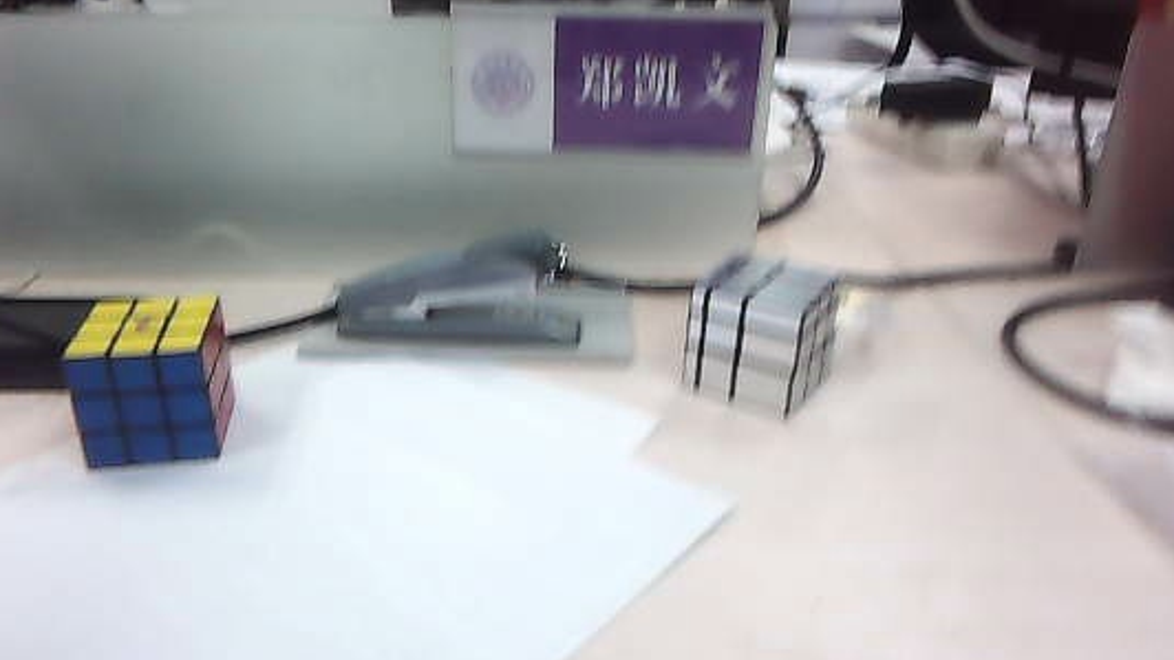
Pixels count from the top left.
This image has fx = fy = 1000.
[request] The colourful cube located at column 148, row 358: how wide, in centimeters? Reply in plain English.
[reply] Maybe 7.0cm.
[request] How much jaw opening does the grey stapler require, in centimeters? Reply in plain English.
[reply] Just about 4.8cm.
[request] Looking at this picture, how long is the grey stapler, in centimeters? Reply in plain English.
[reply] close to 10.8cm
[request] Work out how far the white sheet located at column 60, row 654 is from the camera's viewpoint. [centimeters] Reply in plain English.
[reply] Roughly 34.4cm.
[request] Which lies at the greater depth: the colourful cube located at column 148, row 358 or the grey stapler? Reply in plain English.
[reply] the grey stapler
